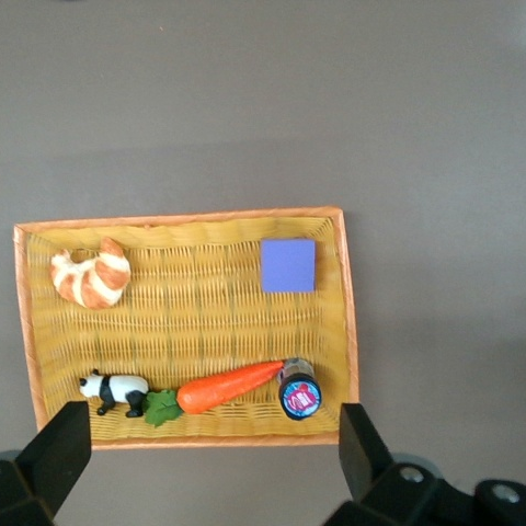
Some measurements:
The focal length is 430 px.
<question>In the image from the wrist camera, what shift lines the gripper up on the block in inches? Return JSON. Positive means left and up.</question>
<answer>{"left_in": -2.5, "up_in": 1.7}</answer>
<question>In the image from the wrist camera, what shift lines the gripper up on the croissant in inches? Return JSON. Count left and up as positive.</question>
<answer>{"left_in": 6.6, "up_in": 0.5}</answer>
<question>What is the forward (approach-axis) distance from the jaw tips to the croissant in inches? Return JSON.</question>
<answer>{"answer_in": 14.0}</answer>
<question>what's the forward distance to the block from the fingertips along the approach axis
Measure in inches. Return JSON.</question>
<answer>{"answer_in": 13.1}</answer>
